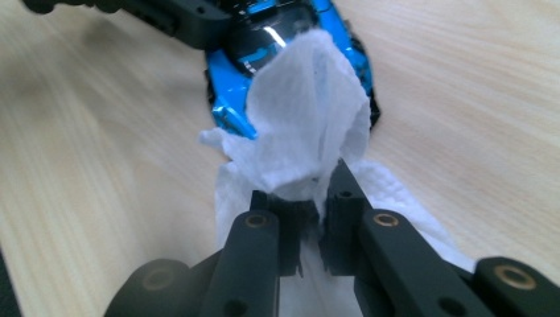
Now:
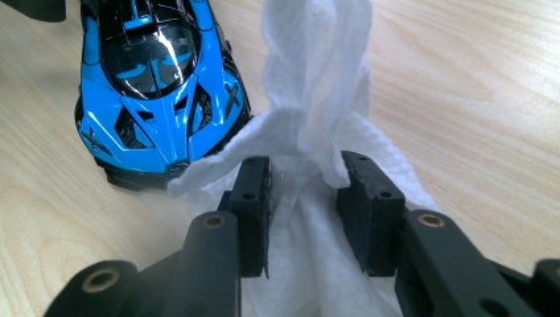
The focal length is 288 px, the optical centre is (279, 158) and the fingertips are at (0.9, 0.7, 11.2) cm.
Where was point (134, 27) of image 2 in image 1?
[256, 11]
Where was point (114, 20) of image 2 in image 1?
[234, 8]
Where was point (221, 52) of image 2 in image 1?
[343, 30]
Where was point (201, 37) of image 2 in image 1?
[318, 18]
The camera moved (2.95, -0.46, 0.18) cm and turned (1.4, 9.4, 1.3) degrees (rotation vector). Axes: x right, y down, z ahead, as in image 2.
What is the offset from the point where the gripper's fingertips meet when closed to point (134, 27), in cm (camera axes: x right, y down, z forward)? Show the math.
Same point in image 1: (256, 11)
Lens distortion: small
Without the rotation = (256, 11) rotated by (-1.4, -9.4, -1.3) degrees = (205, 17)
Shift in x = 205 - 134 = 71 px
Pixels from centre = 205 - 279 = -74 px
Depth = (focal length * move right - pixels from centre * move ahead) / shift = (288 * 2.95 - (-74) * 0.18) / 71 = (849.6 - (-13.32)) / 71 = 862.92 / 71 = 12.2 cm
Right of the camera = (x - centre x) * depth / focal length = (134 - 279) * 12.2 / 288 = -6.1 cm
Down from the camera = (y - centre y) * depth / focal length = (27 - 158) * 12.2 / 288 = -5.5 cm
From the fingertips = (right, down, depth) - fingertips = (-6.1, -5.5, 12.2) - (0.9, 0.7, 11.2) = (-7.0, -6.2, 1.0) cm
Between the fingers? no
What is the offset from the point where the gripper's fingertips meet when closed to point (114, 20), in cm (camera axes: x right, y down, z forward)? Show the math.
Same point in image 1: (234, 8)
Lens distortion: small
Without the rotation = (234, 8) rotated by (-1.4, -9.4, -1.3) degrees = (181, 13)
Shift in x = 181 - 114 = 67 px
Pixels from centre = 181 - 279 = -98 px
Depth = (focal length * move right - pixels from centre * move ahead) / shift = (288 * 2.95 - (-98) * 0.18) / 67 = (849.6 - (-17.64)) / 67 = 867.24 / 67 = 12.9 cm
Right of the camera = (x - centre x) * depth / focal length = (114 - 279) * 12.9 / 288 = -7.4 cm
Down from the camera = (y - centre y) * depth / focal length = (20 - 158) * 12.9 / 288 = -6.2 cm
From the fingertips = (right, down, depth) - fingertips = (-7.4, -6.2, 12.9) - (0.9, 0.7, 11.2) = (-8.3, -6.9, 1.7) cm
Between the fingers? no
